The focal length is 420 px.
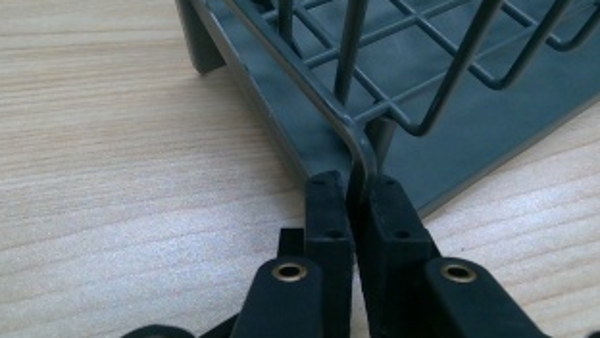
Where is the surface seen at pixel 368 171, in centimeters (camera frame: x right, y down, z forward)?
(1.4, 0.1, 8.5)

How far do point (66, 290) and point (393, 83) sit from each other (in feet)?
0.38

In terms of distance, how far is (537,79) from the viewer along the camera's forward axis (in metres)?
0.16

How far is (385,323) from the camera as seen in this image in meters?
0.08

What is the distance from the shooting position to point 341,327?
0.07 metres

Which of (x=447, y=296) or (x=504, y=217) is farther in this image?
(x=504, y=217)

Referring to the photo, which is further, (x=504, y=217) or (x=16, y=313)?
(x=504, y=217)

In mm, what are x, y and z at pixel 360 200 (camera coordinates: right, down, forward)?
(13, 7, 89)

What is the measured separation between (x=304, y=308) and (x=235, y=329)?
0.034ft

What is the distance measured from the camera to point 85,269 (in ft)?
0.40

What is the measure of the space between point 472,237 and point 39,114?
154 mm

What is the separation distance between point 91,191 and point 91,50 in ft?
0.21

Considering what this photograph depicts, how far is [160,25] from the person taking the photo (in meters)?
0.17

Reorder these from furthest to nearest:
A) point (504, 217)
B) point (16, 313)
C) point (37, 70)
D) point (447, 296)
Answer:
1. point (37, 70)
2. point (504, 217)
3. point (16, 313)
4. point (447, 296)

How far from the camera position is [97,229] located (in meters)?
0.13

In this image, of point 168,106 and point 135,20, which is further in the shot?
point 135,20

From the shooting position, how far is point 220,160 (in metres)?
0.14

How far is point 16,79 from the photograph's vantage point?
0.510 ft

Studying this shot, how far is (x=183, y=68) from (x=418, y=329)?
0.13 m

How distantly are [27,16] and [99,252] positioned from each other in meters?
0.11

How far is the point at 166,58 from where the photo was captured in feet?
0.54

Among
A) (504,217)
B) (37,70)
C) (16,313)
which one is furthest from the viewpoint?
(37,70)

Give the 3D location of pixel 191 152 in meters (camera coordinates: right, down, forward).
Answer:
(-0.037, -0.005, 0.143)
